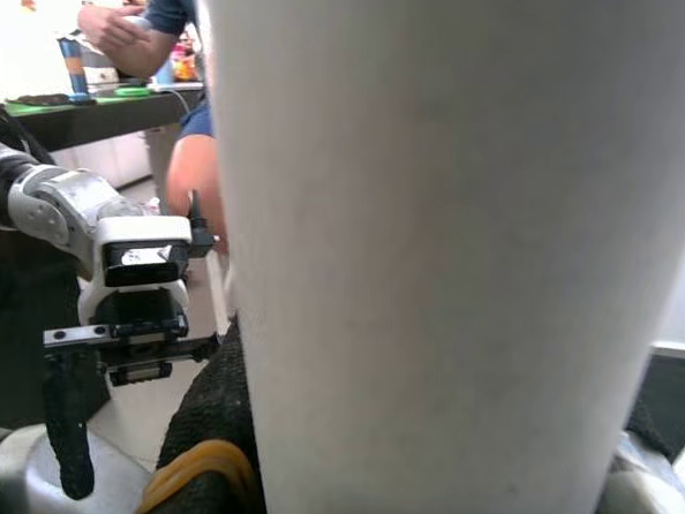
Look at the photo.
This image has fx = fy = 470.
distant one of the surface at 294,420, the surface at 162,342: The surface at 162,342
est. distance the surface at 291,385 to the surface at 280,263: 1.7 centimeters
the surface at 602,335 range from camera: 5.5 centimeters
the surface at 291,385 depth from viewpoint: 6.2 centimeters
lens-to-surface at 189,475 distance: 6.4 centimeters
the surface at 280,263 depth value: 5.7 centimeters
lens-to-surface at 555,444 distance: 6.1 centimeters
